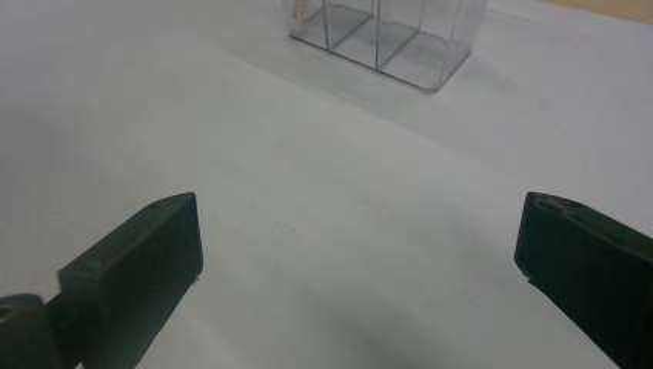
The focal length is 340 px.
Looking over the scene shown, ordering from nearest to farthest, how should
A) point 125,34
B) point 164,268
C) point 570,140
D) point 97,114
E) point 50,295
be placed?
point 164,268
point 50,295
point 570,140
point 97,114
point 125,34

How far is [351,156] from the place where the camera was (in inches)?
7.48

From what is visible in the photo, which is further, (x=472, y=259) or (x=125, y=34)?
(x=125, y=34)

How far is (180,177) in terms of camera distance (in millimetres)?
193

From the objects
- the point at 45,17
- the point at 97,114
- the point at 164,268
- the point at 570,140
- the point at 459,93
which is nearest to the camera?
the point at 164,268

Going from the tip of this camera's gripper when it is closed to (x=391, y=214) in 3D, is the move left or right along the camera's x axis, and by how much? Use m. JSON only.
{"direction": "right", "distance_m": 0.024}

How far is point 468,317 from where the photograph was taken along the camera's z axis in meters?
0.138

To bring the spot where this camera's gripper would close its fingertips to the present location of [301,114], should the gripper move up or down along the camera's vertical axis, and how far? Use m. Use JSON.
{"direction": "up", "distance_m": 0.051}

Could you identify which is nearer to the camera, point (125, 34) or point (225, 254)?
point (225, 254)

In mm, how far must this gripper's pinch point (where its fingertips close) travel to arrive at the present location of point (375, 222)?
57

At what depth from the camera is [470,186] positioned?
0.564 feet

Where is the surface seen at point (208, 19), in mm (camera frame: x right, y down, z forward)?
(-101, -143, 288)

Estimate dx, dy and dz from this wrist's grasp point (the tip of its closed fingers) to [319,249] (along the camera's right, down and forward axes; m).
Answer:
(-0.012, 0.025, 0.048)

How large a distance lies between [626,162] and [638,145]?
0.015m

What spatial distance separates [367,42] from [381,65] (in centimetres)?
1.7

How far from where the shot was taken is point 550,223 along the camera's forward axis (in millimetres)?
78

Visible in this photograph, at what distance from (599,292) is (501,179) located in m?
0.113

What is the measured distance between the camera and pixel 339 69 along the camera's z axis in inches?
9.19

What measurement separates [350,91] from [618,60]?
172 mm

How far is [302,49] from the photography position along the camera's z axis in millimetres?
250

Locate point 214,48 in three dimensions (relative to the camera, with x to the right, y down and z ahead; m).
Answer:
(-0.087, -0.107, 0.263)

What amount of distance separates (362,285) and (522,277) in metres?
0.069

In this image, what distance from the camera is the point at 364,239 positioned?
16.1 centimetres

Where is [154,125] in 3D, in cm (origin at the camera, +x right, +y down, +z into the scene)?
(-11.3, -3.9, 21.9)

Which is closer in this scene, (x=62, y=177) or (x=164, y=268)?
(x=164, y=268)

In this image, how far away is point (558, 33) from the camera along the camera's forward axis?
9.25 inches

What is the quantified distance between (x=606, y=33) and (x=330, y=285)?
0.255 meters
